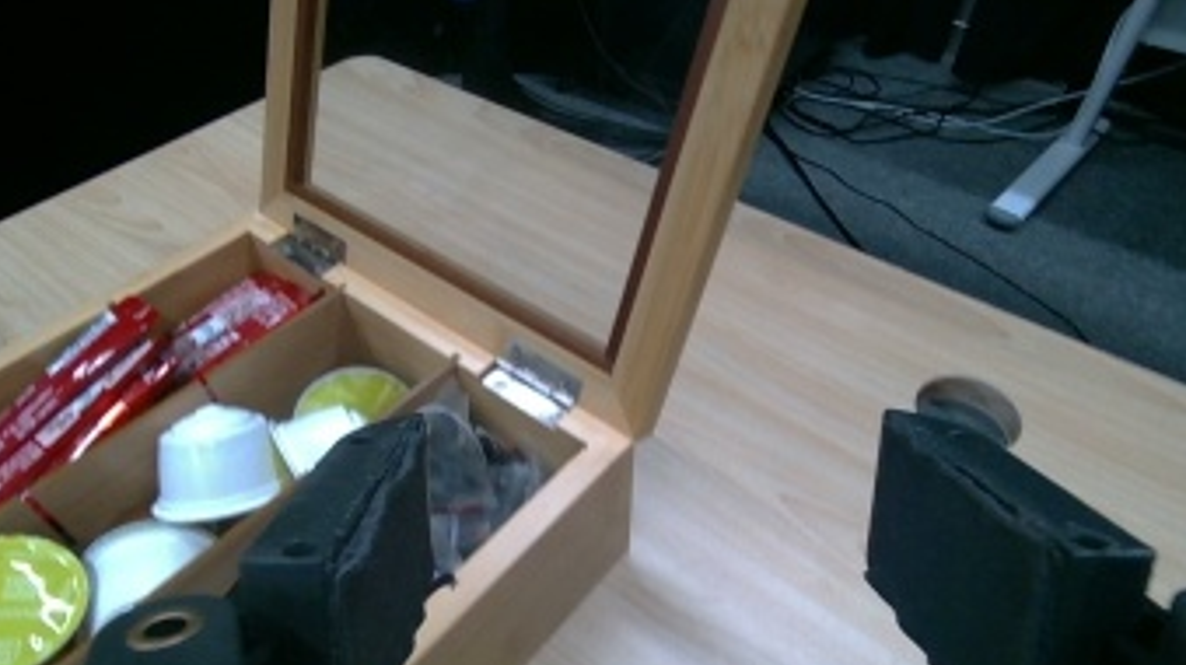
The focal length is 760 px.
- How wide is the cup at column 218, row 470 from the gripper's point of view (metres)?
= 0.039
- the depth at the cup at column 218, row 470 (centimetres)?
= 27.1
